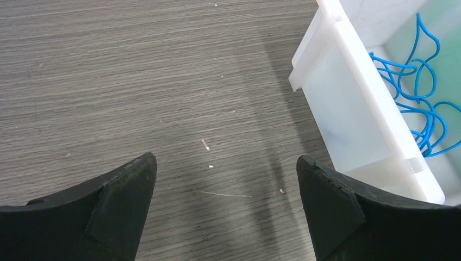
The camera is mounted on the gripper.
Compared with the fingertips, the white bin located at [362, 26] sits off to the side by 10.9 centimeters right.
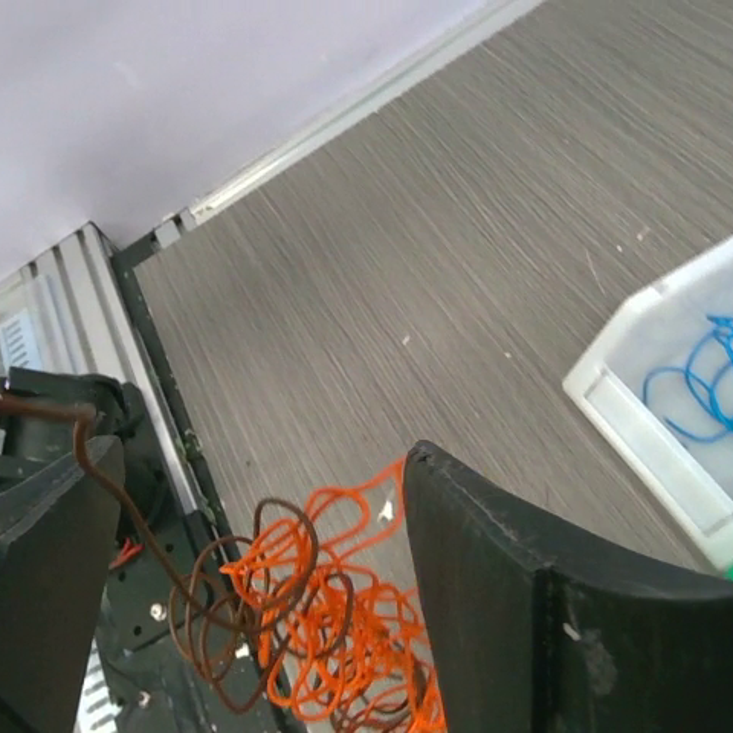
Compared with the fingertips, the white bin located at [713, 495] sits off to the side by 21.0 centimeters right.
